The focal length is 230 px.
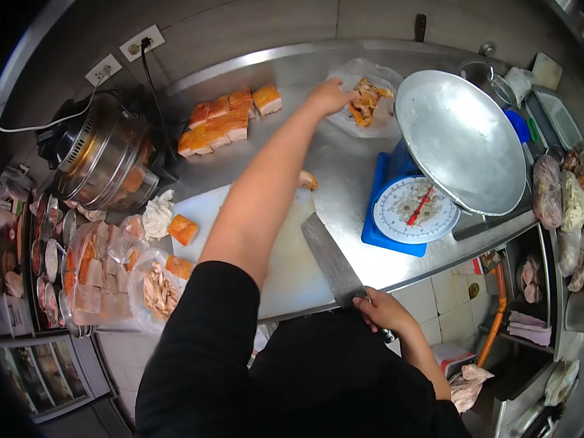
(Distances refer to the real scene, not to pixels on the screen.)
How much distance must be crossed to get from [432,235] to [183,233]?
608 millimetres

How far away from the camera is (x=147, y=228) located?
0.553 metres

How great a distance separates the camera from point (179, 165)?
64.1 cm

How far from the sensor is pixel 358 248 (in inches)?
21.27

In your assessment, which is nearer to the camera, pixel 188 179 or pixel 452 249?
pixel 452 249

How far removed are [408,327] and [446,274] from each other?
1.383 meters

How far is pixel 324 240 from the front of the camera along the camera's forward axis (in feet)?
1.573

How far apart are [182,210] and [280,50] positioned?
55.5 centimetres

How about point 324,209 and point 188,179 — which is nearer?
point 324,209

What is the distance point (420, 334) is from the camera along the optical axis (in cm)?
32.1

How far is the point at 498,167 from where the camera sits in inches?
10.61

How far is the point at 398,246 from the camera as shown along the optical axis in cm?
51.9

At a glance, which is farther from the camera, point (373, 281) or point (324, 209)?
point (324, 209)

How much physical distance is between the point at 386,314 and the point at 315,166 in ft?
1.381

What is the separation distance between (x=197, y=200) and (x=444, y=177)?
599 millimetres

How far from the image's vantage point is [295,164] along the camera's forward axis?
307mm

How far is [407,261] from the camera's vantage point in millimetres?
521

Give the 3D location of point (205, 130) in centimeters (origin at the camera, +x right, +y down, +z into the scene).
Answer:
(-25.9, -25.7, 58.7)

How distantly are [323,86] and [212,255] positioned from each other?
1.137ft

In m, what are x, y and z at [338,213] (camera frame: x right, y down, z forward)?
(0.118, -0.015, 0.560)

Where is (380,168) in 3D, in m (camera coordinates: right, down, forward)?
(0.236, -0.138, 0.562)
